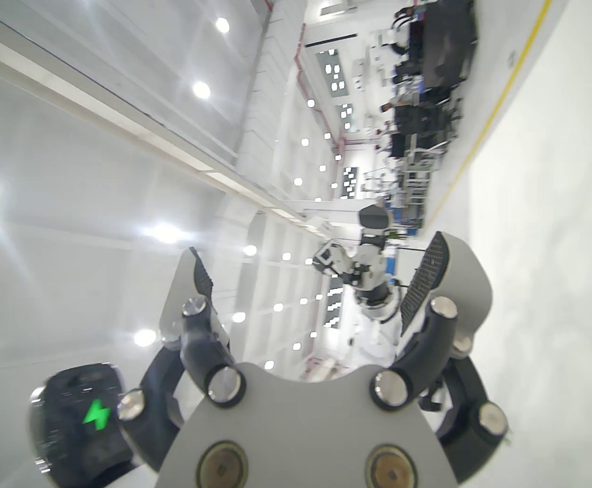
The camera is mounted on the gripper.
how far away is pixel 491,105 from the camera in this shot 2.24 metres
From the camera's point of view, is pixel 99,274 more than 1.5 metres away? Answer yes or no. Yes
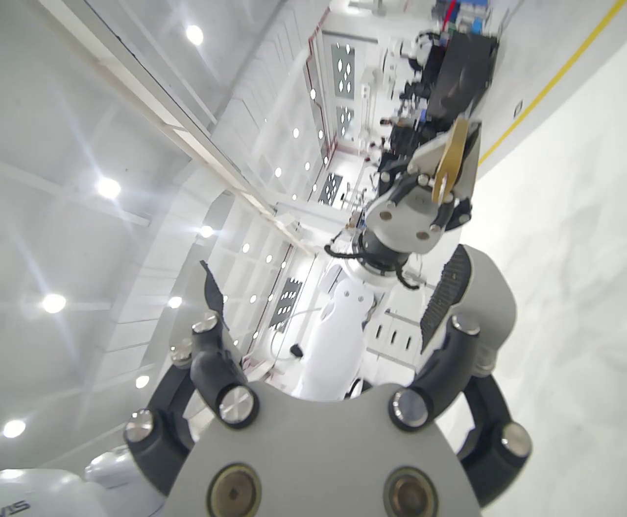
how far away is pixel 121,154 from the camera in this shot 2.91 metres
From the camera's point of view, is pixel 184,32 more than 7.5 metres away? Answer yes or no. No
